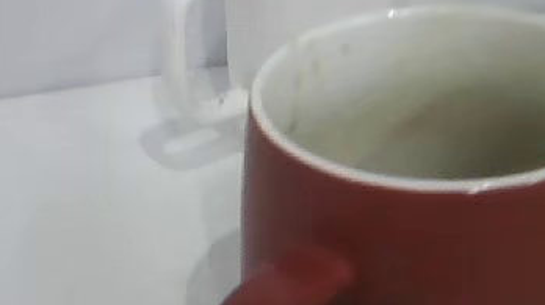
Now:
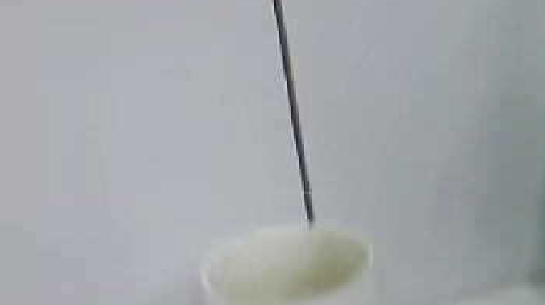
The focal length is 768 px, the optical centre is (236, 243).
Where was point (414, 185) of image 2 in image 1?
out of view
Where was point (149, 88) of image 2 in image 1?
out of view
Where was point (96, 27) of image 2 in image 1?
out of view
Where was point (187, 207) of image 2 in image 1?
out of view
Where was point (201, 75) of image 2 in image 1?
out of view
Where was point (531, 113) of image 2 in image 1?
out of view
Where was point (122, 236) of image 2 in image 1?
out of view
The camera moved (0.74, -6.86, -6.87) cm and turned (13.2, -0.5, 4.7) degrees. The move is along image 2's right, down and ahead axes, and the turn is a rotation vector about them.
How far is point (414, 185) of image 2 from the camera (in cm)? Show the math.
Same point in image 1: out of view, so can't triangulate
Estimated depth ~ 42.5 cm
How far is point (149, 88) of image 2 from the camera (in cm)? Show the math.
Same point in image 1: out of view, so can't triangulate
Estimated depth ~ 37.7 cm
